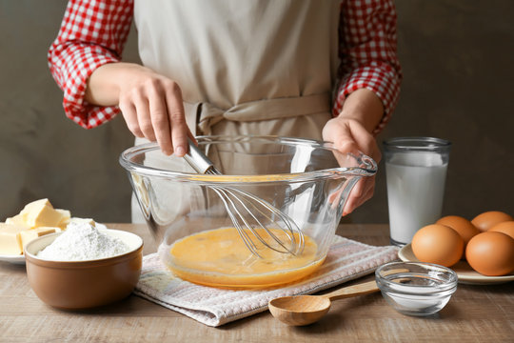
(1) Give the depth of the whisk relative to the camera. Reply in plain English.
Solution: Looking through the camera, the whisk is about 906 millimeters away.
(2) Need the closer of the brown ceramic bowl at pixel (84,274) and the glass jar of milk to the camera. Reply in plain English.
Solution: Between the brown ceramic bowl at pixel (84,274) and the glass jar of milk, the one closer to the camera is the brown ceramic bowl.
(3) Tell me if the wooden spoon is beyond 400 millimeters from the camera.
Solution: Yes.
